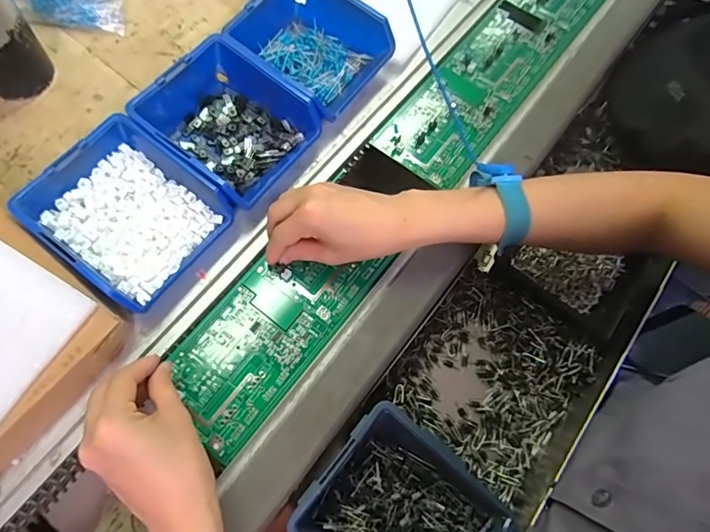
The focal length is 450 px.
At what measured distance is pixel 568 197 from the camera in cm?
37.0

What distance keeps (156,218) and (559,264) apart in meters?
0.381

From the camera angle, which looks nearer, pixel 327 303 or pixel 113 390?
pixel 113 390

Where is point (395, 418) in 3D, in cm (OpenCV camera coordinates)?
(3.1, 11.9, 35.7)

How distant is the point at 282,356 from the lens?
0.373 meters

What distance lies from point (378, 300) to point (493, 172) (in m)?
0.138

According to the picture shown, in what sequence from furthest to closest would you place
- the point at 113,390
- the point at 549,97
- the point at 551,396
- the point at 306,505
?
1. the point at 549,97
2. the point at 551,396
3. the point at 306,505
4. the point at 113,390

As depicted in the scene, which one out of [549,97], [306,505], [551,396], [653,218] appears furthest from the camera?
[549,97]

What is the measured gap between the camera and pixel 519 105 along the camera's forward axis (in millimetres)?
491

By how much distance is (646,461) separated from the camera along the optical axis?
25.7 cm

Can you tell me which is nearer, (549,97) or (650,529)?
(650,529)

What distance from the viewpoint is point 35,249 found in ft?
1.058

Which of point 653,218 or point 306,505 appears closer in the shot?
point 306,505

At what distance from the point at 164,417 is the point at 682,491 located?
0.290 meters

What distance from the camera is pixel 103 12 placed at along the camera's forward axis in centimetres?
44.4

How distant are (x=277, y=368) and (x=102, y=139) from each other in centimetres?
23.9

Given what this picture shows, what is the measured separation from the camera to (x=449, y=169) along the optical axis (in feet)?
1.496

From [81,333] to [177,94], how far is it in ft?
0.753

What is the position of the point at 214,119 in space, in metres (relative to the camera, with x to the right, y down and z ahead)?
(-0.138, -0.143, 0.434)

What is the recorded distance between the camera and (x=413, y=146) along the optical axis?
461 mm

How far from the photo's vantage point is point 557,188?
0.373 meters

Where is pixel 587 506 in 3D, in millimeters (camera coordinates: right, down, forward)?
(128, 134, 264)

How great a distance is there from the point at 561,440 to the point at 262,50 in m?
0.469
